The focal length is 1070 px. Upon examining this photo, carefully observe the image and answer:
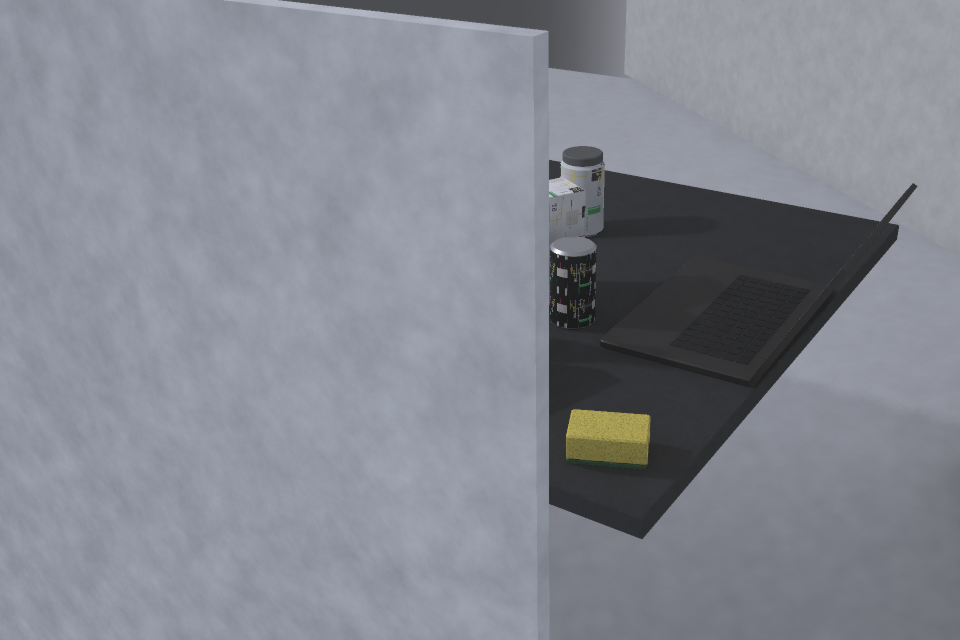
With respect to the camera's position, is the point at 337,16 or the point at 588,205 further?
the point at 588,205

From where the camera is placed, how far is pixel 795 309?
155.4 centimetres

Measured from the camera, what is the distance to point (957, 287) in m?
3.711

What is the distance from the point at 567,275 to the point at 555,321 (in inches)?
3.18

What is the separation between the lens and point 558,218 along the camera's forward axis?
1.561m

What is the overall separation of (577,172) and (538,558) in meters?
0.979

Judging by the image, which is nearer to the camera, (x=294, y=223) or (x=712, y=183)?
(x=294, y=223)

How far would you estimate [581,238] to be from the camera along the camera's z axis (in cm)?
153.2

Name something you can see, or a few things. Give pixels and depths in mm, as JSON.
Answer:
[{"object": "can", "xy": [573, 282], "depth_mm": 1505}]

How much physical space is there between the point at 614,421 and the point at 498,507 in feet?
1.166

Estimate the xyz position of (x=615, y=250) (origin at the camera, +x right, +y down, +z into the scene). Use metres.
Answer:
(0.228, -0.117, 1.794)

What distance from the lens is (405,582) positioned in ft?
3.454

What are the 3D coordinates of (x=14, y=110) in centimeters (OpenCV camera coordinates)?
(-48.8, -22.0, 112.0)

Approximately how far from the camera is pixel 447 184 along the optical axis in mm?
819

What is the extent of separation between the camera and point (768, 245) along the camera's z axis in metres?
1.793

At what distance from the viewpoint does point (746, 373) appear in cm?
139.5

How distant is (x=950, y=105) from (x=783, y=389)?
57.36 inches
